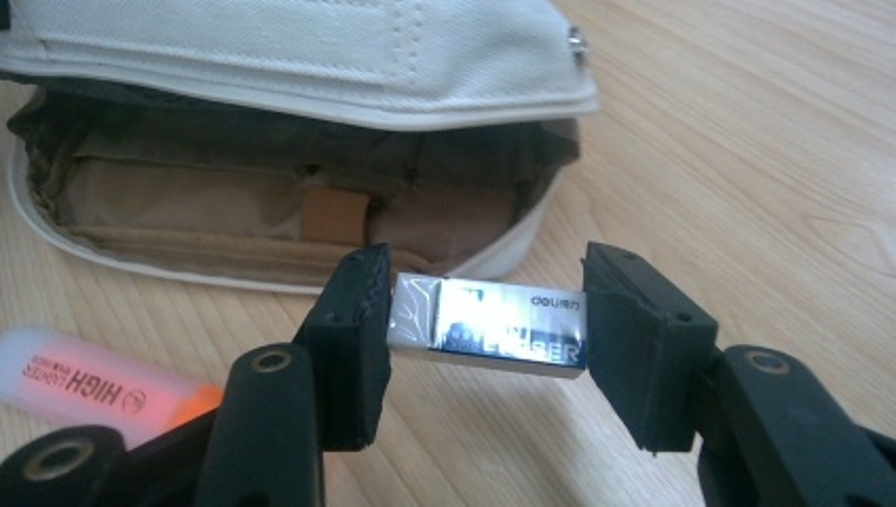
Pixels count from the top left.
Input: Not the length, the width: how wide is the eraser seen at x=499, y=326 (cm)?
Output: 1.5cm.
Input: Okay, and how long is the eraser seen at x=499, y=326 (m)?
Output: 0.036m.
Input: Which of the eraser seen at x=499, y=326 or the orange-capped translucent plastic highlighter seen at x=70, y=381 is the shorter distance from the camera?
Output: The eraser.
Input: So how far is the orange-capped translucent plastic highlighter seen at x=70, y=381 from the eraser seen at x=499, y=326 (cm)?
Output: 14.6cm.
